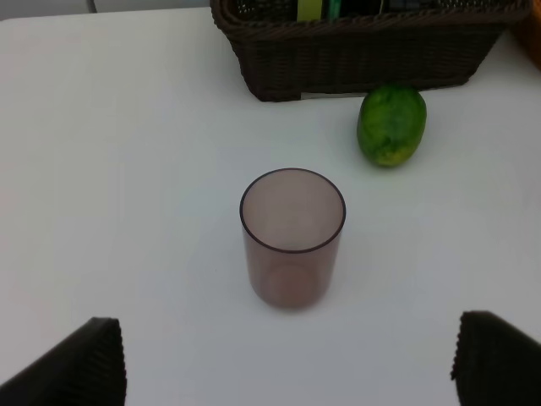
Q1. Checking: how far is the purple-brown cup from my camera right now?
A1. 38.9 centimeters

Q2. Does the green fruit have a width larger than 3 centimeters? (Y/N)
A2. Y

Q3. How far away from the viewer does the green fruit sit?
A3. 44.8 centimeters

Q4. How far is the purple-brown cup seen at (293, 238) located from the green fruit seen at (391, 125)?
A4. 14.1 centimeters

